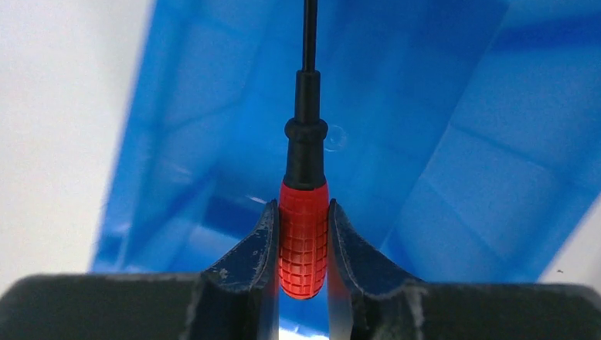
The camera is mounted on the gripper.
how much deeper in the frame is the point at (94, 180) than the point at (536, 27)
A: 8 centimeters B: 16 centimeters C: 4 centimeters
A
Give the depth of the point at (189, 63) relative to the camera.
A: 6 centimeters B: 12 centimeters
B
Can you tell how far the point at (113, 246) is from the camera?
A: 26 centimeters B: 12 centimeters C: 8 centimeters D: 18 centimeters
B
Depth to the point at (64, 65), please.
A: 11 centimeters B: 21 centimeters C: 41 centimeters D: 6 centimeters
B
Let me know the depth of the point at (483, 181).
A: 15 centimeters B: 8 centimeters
A
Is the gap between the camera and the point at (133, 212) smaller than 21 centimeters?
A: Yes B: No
A
